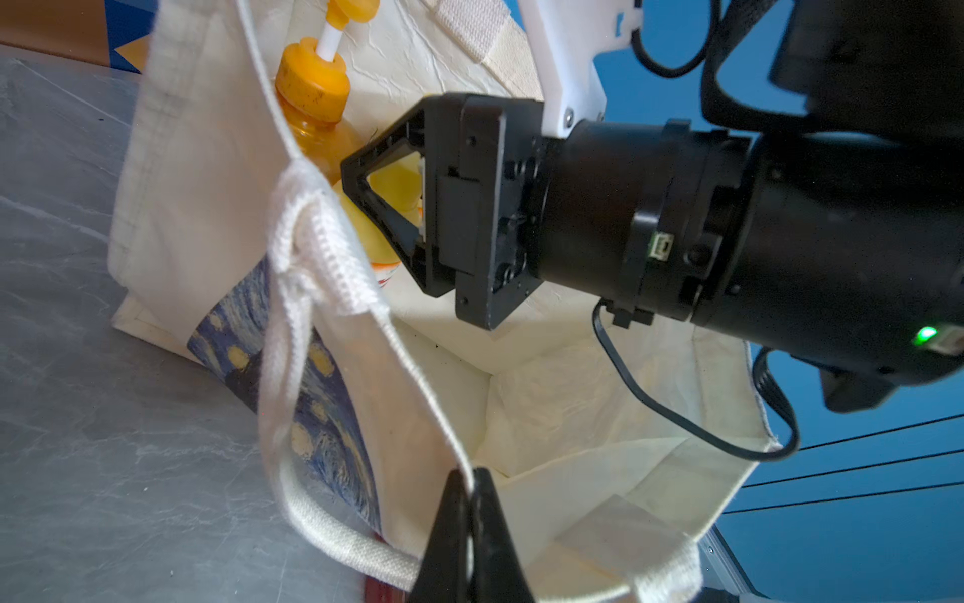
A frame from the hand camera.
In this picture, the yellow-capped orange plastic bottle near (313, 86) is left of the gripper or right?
Should be left.
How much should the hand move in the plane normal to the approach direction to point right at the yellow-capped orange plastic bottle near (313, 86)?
It's 82 millimeters to the left and 99 millimeters up in the gripper's frame.
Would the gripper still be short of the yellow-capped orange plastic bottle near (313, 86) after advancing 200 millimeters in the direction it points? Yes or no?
No
